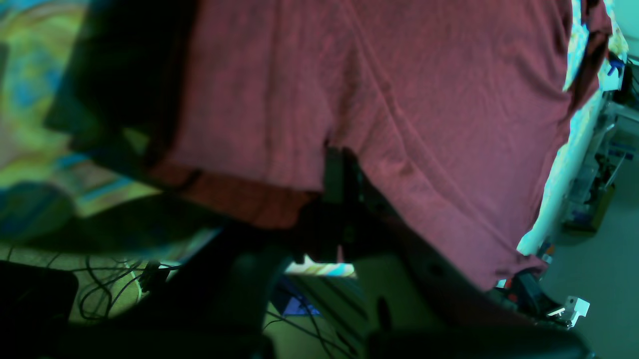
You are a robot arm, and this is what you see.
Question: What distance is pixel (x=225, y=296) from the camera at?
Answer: 5.7 centimeters.

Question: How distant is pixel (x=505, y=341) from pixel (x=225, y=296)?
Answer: 5.1 centimeters.

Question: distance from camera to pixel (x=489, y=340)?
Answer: 4.0 centimeters.

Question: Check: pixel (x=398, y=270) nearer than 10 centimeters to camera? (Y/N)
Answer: Y.

